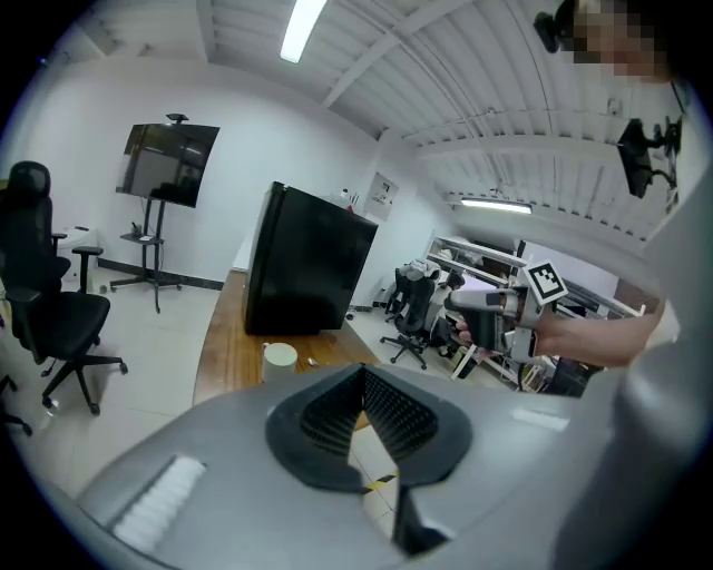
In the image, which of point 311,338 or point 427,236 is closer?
point 311,338

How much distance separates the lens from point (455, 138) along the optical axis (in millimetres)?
1645

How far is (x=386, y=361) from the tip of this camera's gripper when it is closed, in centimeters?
191.4

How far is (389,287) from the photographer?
319.3cm

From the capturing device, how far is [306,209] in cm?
44.8

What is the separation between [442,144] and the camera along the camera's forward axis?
1834 millimetres

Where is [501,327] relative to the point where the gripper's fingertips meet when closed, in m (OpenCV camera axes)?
(0.212, 0.015, 0.100)

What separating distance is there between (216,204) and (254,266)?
1.840 m

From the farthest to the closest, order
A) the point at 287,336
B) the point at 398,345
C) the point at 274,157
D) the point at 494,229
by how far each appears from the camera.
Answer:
1. the point at 494,229
2. the point at 398,345
3. the point at 274,157
4. the point at 287,336

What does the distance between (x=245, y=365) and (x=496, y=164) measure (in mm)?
3138

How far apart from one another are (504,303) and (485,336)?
6.7cm

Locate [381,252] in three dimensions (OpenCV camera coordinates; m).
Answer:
(0.364, -0.520, 2.722)

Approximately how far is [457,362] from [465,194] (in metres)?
3.314

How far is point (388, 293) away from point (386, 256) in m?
0.794

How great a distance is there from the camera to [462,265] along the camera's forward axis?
2.865 metres

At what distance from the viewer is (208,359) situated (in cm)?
33.8

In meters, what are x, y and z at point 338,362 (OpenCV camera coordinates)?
(-0.074, 0.274, 0.551)

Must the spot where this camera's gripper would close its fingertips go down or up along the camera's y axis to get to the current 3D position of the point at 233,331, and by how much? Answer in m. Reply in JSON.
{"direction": "down", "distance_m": 0.106}

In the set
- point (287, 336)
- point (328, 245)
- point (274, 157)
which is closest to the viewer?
point (328, 245)

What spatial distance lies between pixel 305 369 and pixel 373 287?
8.170 ft

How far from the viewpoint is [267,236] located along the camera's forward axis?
42.2 cm

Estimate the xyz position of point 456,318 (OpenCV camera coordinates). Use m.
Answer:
(1.205, 0.441, 1.907)

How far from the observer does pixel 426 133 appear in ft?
5.899

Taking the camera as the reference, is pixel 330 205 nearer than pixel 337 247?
Yes

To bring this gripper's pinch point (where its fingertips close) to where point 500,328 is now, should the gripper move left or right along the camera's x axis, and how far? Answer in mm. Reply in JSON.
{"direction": "right", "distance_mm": 211}

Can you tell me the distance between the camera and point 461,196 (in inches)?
122.02

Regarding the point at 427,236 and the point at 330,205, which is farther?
the point at 427,236
